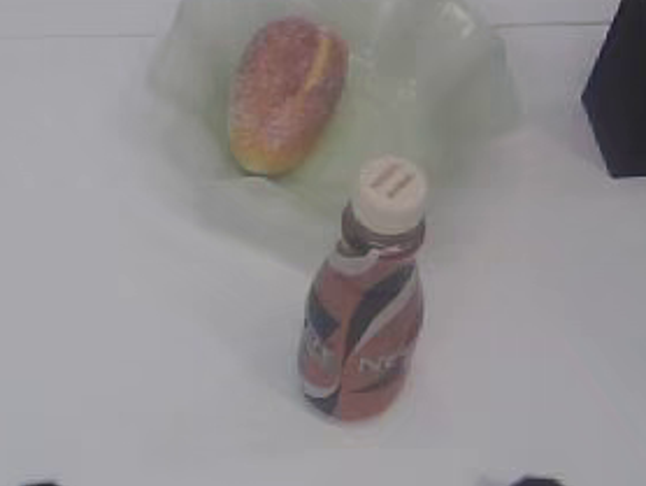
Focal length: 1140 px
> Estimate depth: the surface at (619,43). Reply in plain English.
The distance between the lens and the surface at (619,43) is 695 mm.
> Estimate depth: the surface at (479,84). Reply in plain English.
The distance between the lens and the surface at (479,84) is 704 mm.
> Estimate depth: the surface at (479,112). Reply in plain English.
The distance between the lens and the surface at (479,112) is 695 mm.
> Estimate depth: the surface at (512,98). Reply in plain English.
The distance between the lens and the surface at (512,98) is 681 mm.
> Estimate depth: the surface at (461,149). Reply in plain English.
The distance between the lens and the surface at (461,149) is 687 mm.
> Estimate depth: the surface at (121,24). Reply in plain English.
The distance between the lens and the surface at (121,24) is 762 mm.
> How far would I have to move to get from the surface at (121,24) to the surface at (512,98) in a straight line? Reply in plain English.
A string stretched from the surface at (121,24) to the surface at (512,98) would measure 266 mm.
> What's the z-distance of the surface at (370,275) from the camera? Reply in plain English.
The camera depth at the surface at (370,275) is 507 mm.
